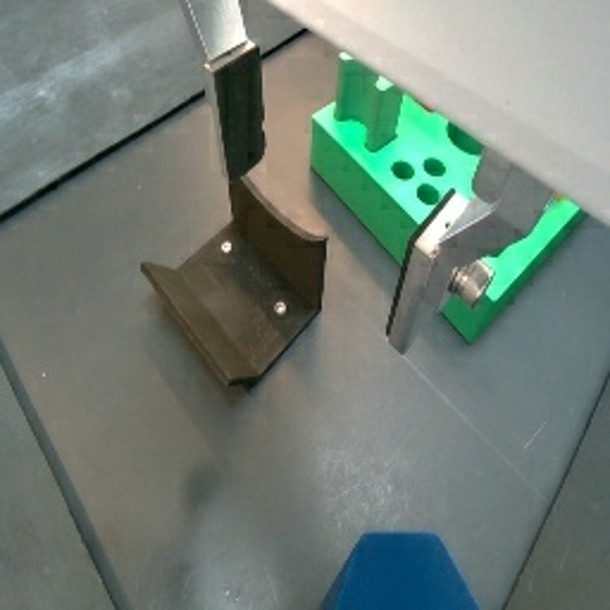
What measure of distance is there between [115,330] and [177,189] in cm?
14.3

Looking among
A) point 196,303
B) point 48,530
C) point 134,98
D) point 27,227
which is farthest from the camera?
point 134,98

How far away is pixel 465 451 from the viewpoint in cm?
28.9

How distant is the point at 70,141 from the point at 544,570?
1.729 ft

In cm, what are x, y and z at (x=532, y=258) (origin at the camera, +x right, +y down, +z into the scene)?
(19.8, -2.9, 31.1)

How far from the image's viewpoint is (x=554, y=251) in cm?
38.1

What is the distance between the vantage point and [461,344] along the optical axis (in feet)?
1.088

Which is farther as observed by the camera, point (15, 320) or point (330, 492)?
point (15, 320)

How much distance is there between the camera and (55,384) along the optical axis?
1.015 ft

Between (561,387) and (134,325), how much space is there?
0.376 metres

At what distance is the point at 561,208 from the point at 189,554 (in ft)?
1.248

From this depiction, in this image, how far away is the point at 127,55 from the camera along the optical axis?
1.459 feet

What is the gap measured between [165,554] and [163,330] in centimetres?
14.1

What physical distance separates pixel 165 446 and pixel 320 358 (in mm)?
136

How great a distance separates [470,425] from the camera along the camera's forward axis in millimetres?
298

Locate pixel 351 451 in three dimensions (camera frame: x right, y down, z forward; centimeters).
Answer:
(4.1, 8.6, 28.8)

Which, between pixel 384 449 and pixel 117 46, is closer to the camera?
pixel 384 449

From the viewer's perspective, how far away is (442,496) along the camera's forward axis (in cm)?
27.4

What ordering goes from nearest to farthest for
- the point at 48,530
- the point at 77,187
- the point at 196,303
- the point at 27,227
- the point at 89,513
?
the point at 48,530
the point at 89,513
the point at 196,303
the point at 27,227
the point at 77,187

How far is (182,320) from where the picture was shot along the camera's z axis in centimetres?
29.5

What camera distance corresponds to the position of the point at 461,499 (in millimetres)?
273

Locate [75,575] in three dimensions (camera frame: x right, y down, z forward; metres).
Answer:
(-0.140, 0.128, 0.231)

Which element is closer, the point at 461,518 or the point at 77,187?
the point at 461,518
